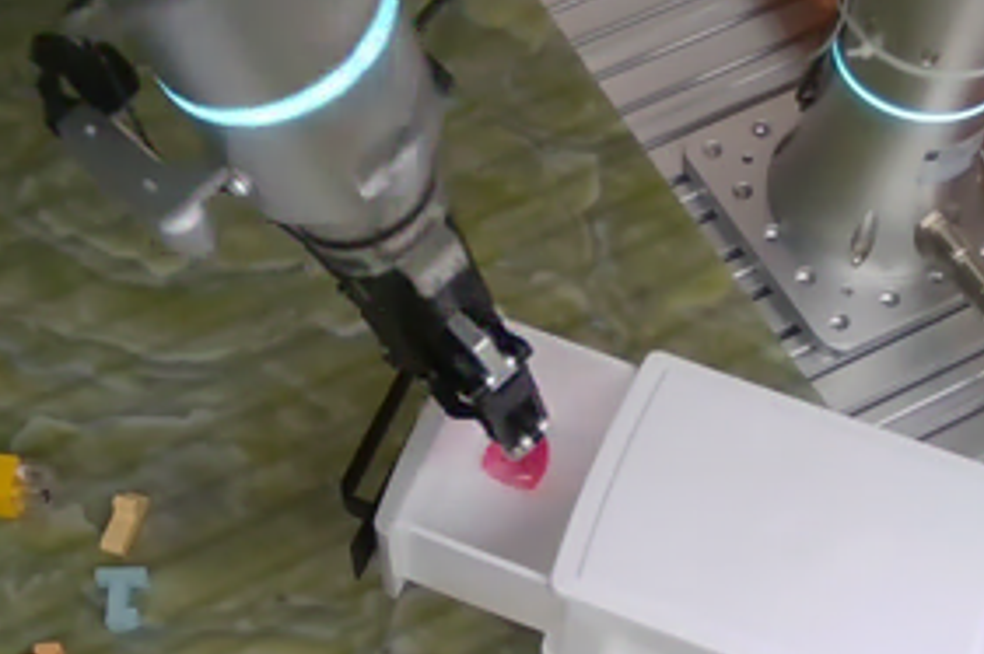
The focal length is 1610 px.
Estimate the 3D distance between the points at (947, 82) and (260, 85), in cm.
59.6
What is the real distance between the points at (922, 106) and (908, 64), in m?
0.038
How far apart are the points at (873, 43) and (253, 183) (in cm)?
54.2
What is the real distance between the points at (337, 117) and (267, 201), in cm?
6.1
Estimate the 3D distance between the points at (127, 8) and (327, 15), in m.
0.071
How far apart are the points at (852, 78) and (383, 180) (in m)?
0.534
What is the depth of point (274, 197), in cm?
66.5
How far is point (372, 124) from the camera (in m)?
0.638
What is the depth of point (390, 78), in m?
0.633
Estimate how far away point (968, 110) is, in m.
1.083
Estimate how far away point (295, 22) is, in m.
0.580
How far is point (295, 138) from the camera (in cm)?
63.1
